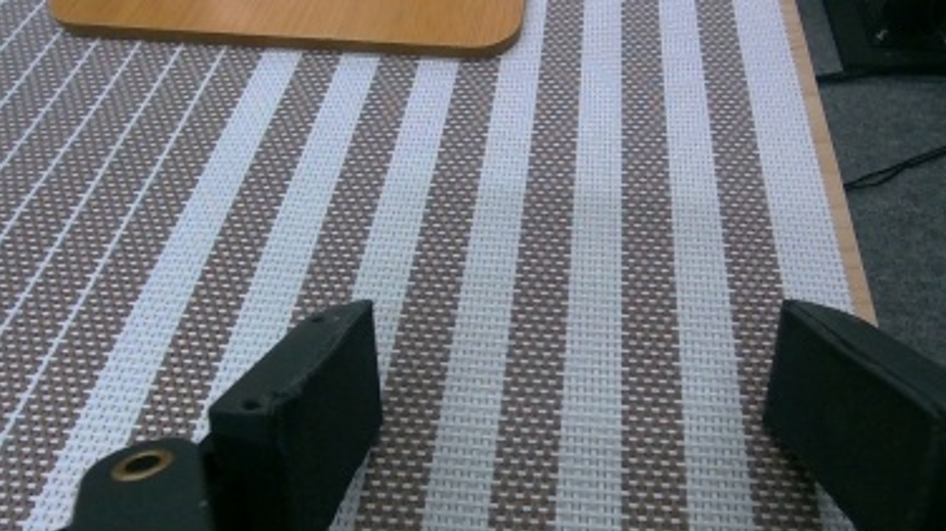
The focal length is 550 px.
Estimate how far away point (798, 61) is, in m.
0.154
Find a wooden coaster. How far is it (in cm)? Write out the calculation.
Position in the image: (459, 28)
Edges: (66, 27), (519, 27)
Span in pixels = 519 − 66 = 453 px
Physical span ≈ 13.2 cm
Distance = focal length × physical span ÷ span in pixels = 550 × 13.2 ÷ 453 = 16.0 cm
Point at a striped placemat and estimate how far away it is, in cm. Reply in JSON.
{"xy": [559, 195], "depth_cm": 12.9}
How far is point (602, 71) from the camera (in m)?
0.151
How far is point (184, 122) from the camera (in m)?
0.142
